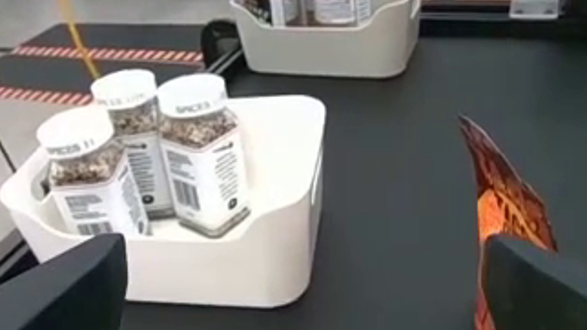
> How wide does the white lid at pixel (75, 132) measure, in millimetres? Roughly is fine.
45 mm
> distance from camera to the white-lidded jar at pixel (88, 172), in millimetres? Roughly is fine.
361 mm.
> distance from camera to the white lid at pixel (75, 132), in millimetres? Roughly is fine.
It's 360 mm away.
